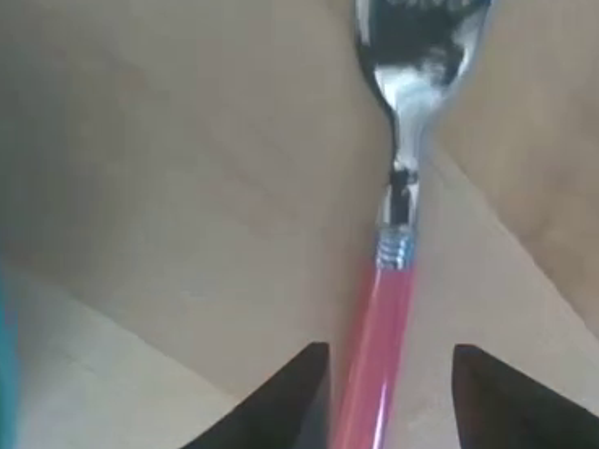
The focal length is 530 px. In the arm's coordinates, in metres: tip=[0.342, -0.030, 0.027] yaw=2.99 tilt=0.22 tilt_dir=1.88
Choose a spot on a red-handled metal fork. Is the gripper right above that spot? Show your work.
Red-handled metal fork: at (387, 252)
Going straight down, the gripper lands at: (377, 284)
Error right in the picture: about 0.002 m
Error up in the picture: about 0.009 m
Picture right, in the arm's axes = (cos(yaw), sin(yaw)) = (cos(2.99), sin(2.99)) = (-0.989, 0.151)
Picture up, in the arm's axes = (-sin(yaw), cos(yaw)) = (-0.151, -0.989)
Move = error right * picture right + error up * picture up = 0.002 * (-0.989, 0.151) + 0.009 * (-0.151, -0.989) = (-0.003, -0.009) m
Goal = tip + move = (0.342, -0.030) + (-0.003, -0.009) = (0.339, -0.039) m
Length of the move = sqrt((-0.003)^2 + (-0.009)^2) = 0.009 m
Lined up (within 0.02 m)? 0.009 < 0.02, so yes
